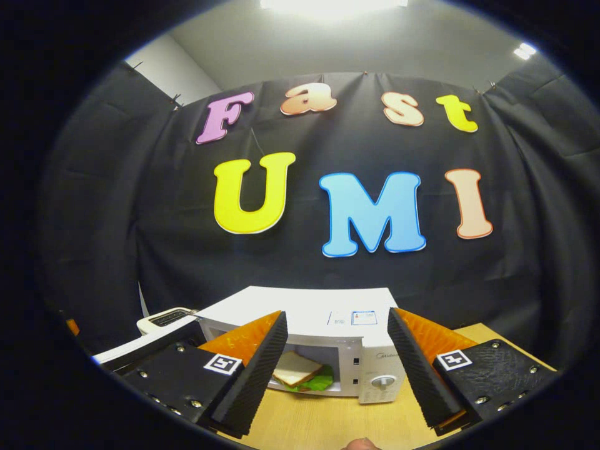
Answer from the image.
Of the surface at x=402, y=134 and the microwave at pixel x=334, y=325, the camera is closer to the microwave at pixel x=334, y=325.
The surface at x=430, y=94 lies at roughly 600 millimeters from the camera.
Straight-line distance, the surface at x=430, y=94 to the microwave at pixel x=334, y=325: 1093 millimeters.
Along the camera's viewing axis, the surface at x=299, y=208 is 643 millimeters out.
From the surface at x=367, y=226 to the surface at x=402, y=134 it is 430 millimeters.
